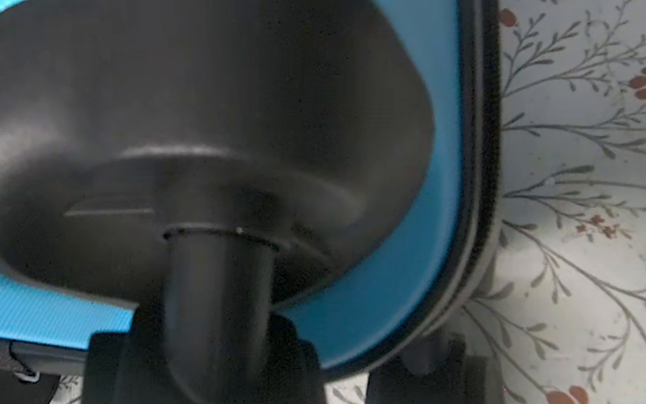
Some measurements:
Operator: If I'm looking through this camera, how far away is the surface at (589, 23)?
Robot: Approx. 272 millimeters.
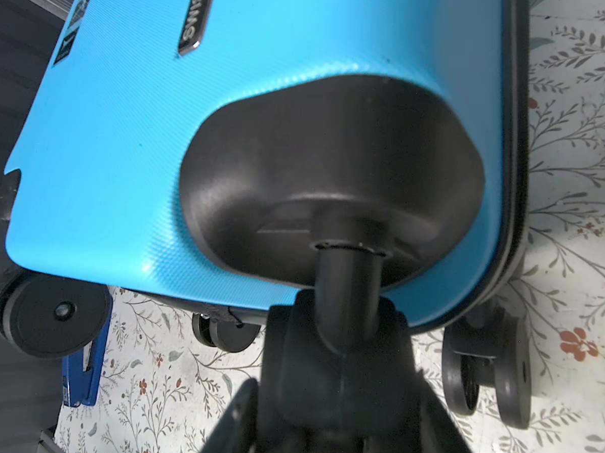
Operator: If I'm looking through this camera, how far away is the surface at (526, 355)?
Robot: Approx. 201 millimeters.
